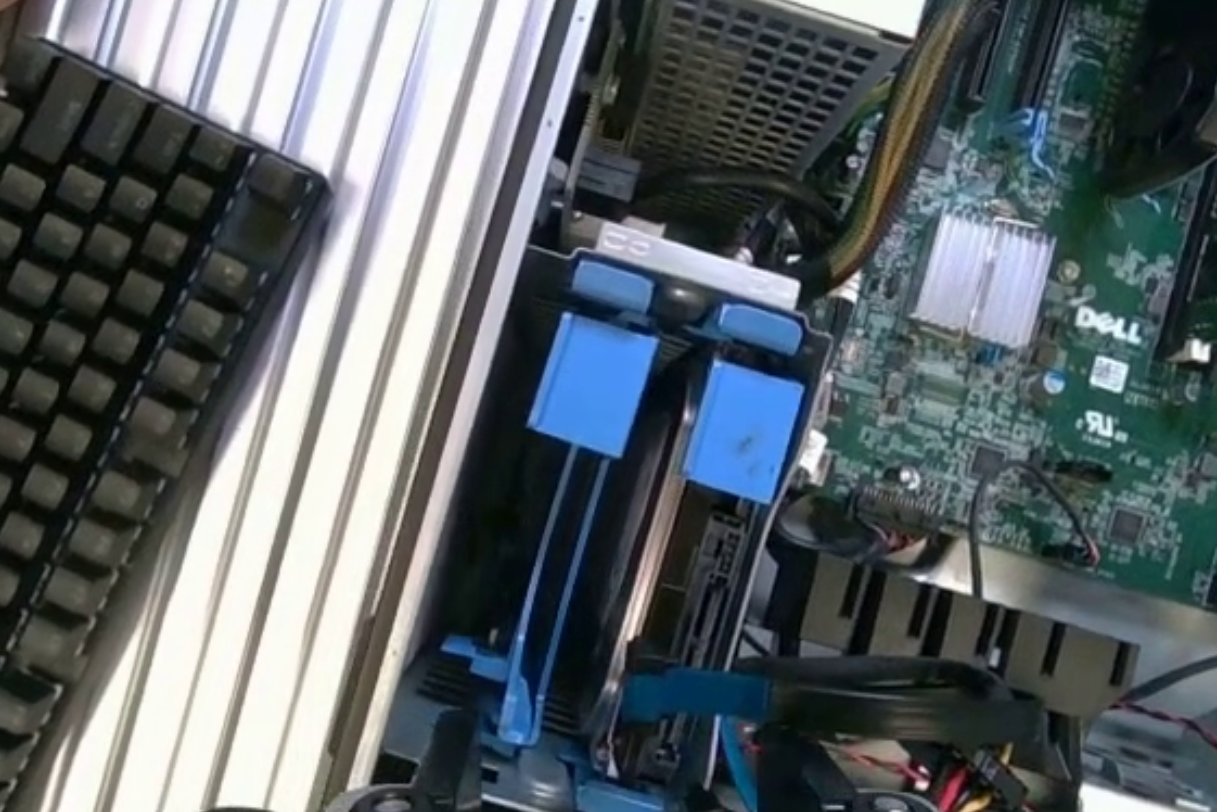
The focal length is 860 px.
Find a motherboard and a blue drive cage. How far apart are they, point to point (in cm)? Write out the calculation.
Motherboard: pixel (1113, 396), depth ≈ 32.3 cm
Blue drive cage: pixel (565, 576), depth ≈ 21.9 cm
Offset across the image ≈ 21.8 cm
Depth offset = 32.3 − 21.9 = 10.4 cm
Total distance = √(offset across the image² + depth offset²) = √(21.8² + 10.4²) = 24.2 cm
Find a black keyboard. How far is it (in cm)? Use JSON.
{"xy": [63, 333], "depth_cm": 30.3}
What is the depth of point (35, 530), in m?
0.300
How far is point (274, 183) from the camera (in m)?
0.308
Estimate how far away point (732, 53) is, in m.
0.196
